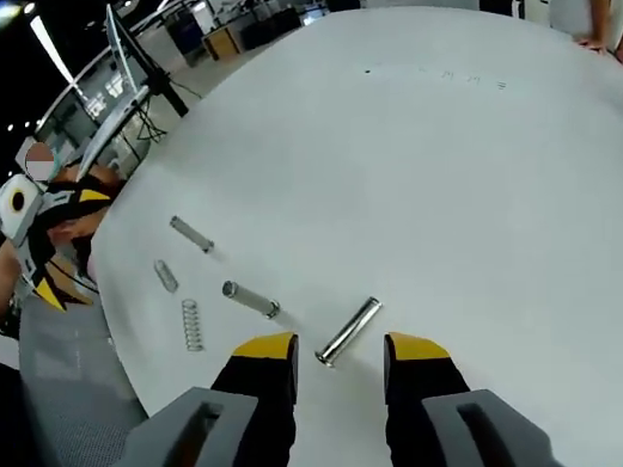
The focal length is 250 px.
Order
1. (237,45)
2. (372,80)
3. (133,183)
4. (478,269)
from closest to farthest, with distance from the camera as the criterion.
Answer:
(478,269) → (372,80) → (133,183) → (237,45)

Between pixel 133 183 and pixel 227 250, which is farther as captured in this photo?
pixel 133 183

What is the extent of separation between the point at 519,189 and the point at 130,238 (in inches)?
21.58

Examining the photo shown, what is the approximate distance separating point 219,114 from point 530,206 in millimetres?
553

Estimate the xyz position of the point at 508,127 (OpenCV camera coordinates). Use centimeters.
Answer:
(22.1, -12.1, 20.3)

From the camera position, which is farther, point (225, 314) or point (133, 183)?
point (133, 183)

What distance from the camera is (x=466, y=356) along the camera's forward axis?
131mm

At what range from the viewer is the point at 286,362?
3.24 inches

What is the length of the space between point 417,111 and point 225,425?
0.33 m

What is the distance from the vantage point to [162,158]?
48.5 centimetres

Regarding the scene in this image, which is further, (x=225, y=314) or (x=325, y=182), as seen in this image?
(x=325, y=182)

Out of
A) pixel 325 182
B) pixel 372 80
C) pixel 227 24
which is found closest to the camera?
pixel 325 182

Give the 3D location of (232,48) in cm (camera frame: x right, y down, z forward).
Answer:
(-164.1, -359.5, 382.5)

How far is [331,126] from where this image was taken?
302 mm

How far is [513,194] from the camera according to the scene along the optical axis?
0.555ft

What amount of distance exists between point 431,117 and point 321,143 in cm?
13.6

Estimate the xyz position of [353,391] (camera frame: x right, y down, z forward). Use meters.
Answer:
(0.027, 0.109, 0.149)

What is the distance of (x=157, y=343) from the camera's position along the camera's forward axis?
0.23 meters

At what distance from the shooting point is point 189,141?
462 mm

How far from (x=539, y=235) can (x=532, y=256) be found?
2.1 centimetres

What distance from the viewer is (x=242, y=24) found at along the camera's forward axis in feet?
11.28

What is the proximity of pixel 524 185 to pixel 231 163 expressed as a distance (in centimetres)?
36.1

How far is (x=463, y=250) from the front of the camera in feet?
0.55
